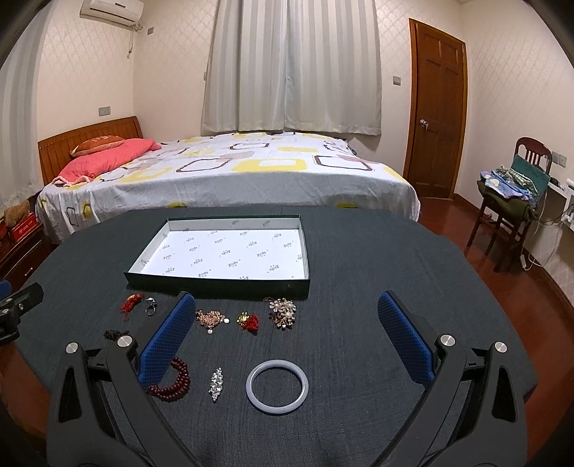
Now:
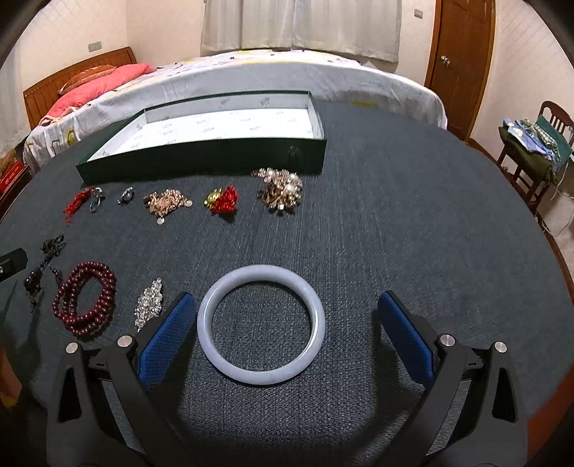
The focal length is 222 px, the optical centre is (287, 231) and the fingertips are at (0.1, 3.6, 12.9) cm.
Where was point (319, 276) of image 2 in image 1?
[305, 363]
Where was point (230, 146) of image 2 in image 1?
[248, 284]
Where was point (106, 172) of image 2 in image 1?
[150, 283]
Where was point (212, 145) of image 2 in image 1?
[236, 283]
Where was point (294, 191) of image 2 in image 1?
[291, 315]
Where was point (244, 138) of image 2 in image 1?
[257, 280]
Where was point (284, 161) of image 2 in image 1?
[283, 290]
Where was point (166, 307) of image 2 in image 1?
[225, 382]
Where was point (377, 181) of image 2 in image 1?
[344, 301]
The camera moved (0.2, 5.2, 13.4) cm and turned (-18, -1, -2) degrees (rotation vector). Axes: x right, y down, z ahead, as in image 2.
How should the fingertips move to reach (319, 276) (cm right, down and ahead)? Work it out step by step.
Match in image 1: (305, 363)
Lens distortion: too large to triangulate
Estimated depth ≈ 13.5 cm
Right of the camera = (x - centre x) · depth / focal length = (319 - 287) · 13.5 / 222 = 1.9 cm
Down from the camera = (y - centre y) · depth / focal length = (276 - 231) · 13.5 / 222 = 2.7 cm
From the fingertips = (right, down, depth) - fingertips = (1.9, 2.7, 13.5) - (0.1, 3.6, 12.9) = (1.8, -0.9, 0.6) cm
Between the fingers? maybe
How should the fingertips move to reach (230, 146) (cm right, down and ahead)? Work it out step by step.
Match in image 1: (248, 284)
Lens distortion: too large to triangulate
Estimated depth ≈ 18.8 cm
Right of the camera ≈ -5.2 cm
Down from the camera ≈ -7.9 cm
From the fingertips = (right, down, depth) - fingertips = (-5.2, -7.9, 18.8) - (0.1, 3.6, 12.9) = (-5.3, -11.5, 5.9) cm
Between the fingers? no
